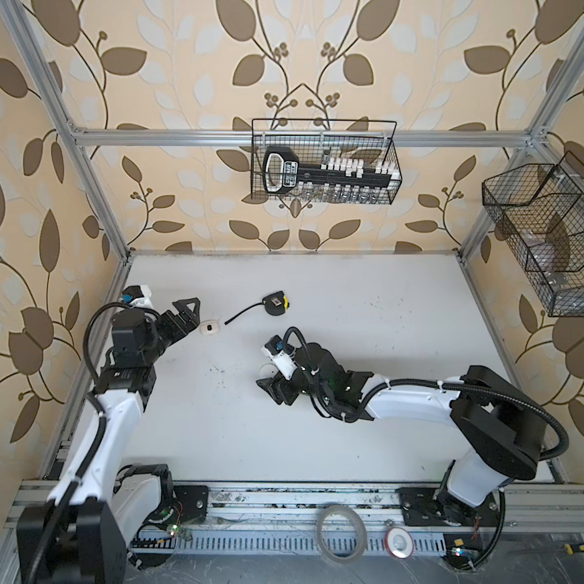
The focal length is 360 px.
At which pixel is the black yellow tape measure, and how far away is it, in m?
(276, 304), 1.050 m
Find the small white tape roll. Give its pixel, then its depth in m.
(397, 539), 0.707 m
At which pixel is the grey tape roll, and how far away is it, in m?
(349, 511), 0.707 m
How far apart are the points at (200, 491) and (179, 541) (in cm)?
9.3
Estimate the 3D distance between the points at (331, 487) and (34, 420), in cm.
68.8
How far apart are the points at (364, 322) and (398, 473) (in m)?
0.403
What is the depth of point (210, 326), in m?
1.014
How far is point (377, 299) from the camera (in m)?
1.103
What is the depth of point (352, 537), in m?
0.719
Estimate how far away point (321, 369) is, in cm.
65.6
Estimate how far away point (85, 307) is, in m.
1.014
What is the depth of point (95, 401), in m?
0.530
